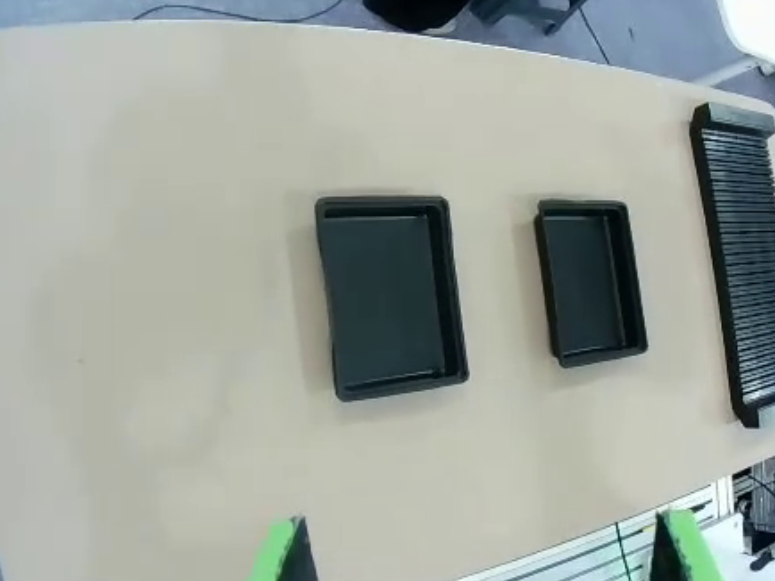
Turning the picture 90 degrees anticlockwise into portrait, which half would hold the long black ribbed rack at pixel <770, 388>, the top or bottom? top
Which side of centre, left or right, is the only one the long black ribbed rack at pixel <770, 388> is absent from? left
